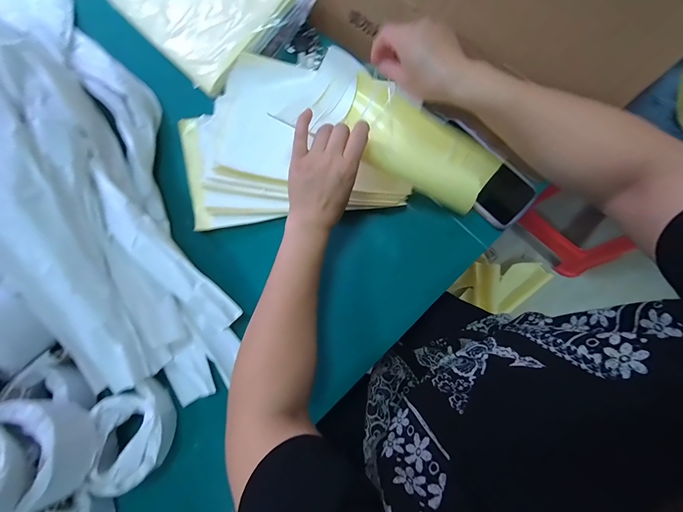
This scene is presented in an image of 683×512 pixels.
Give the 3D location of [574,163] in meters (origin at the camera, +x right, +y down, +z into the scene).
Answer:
(0.233, -0.092, 0.314)

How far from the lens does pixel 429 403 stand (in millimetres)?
267

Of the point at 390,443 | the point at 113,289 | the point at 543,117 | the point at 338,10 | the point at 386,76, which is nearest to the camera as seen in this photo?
the point at 390,443

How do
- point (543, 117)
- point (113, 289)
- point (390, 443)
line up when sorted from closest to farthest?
point (390, 443) → point (543, 117) → point (113, 289)

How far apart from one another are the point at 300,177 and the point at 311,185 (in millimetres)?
17

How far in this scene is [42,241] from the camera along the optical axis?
1.063ft

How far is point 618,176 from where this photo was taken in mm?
292

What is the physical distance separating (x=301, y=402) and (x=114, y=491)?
231mm

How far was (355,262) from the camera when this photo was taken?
437mm

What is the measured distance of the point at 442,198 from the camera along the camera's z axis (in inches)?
16.89

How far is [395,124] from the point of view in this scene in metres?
0.413

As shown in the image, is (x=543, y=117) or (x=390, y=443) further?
(x=543, y=117)

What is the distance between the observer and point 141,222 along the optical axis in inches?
14.44

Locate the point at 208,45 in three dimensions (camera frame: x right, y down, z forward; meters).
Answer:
(-0.201, -0.318, 0.475)

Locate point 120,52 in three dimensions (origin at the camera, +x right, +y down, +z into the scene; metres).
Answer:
(-0.350, -0.322, 0.498)

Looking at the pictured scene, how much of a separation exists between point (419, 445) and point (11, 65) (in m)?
0.606

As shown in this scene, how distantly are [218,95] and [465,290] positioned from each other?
97.5cm

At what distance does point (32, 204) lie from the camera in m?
0.321

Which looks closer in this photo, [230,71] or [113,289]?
[113,289]

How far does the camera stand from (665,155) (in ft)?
0.888

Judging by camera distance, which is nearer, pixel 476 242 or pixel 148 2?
pixel 476 242

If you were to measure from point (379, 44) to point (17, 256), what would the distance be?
46.7 centimetres

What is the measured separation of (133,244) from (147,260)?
24 mm
